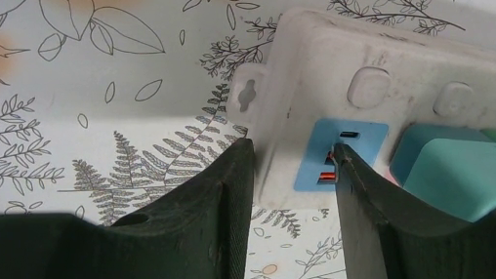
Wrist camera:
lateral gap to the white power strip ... 14 mm to the right
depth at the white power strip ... 130 mm
